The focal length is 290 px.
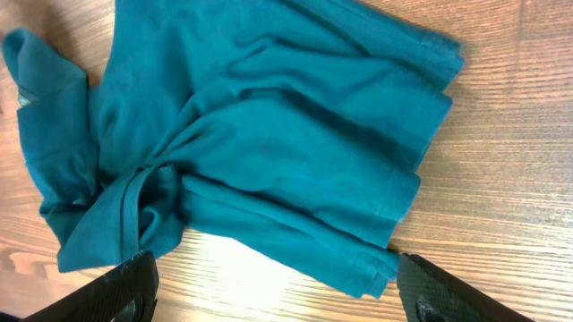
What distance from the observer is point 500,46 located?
211 millimetres

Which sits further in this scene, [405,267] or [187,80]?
[187,80]

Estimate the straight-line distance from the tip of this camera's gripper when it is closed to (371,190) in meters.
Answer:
0.153

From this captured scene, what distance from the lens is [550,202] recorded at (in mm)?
227

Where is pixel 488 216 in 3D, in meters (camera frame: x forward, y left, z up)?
(0.247, -0.176, -0.049)

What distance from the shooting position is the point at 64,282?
22.39 inches

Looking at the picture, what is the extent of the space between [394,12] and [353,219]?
18.4 cm

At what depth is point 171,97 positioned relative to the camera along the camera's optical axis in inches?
12.26

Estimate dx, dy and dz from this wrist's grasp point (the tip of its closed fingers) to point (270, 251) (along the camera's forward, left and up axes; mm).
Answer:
(238, 15, -70)

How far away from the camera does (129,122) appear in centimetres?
33.1

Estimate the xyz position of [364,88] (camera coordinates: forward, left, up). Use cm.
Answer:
(23.3, -6.5, 5.8)

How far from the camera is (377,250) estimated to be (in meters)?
0.281

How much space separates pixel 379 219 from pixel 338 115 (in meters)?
0.104

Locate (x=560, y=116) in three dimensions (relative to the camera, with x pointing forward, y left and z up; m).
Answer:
(0.210, -0.202, 0.032)

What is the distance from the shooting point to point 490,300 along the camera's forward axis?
0.206 feet

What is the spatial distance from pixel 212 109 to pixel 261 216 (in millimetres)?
125

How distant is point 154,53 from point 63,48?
0.179m

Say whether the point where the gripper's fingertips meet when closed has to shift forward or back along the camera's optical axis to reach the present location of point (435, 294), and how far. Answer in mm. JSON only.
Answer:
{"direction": "back", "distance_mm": 21}

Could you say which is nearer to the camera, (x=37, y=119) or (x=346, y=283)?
(x=346, y=283)

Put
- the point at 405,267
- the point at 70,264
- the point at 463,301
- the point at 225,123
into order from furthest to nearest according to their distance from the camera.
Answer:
the point at 70,264, the point at 225,123, the point at 405,267, the point at 463,301

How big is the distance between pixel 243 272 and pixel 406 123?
0.272m

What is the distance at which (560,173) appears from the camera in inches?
8.63

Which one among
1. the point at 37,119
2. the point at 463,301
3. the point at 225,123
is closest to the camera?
the point at 463,301

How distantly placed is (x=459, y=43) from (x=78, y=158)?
0.436 meters

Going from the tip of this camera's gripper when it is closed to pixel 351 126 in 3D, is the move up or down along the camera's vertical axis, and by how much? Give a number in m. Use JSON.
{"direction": "up", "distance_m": 0.064}

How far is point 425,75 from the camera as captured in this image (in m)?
0.227

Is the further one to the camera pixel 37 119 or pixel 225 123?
pixel 37 119
